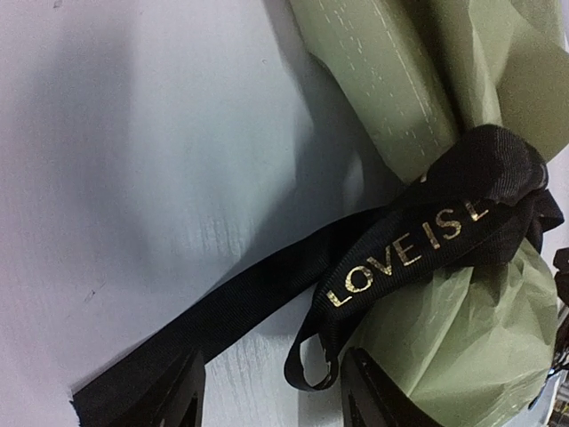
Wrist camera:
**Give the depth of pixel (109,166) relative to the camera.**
9.9 centimetres

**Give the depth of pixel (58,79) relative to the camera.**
8.8 centimetres

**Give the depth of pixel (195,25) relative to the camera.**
10.7 centimetres

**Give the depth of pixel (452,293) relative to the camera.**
9.1 centimetres

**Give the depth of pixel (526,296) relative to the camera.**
9.4 centimetres

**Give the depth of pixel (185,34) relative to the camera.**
10.6 centimetres

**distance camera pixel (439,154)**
9.8 centimetres

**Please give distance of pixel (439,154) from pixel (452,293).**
5.0 centimetres

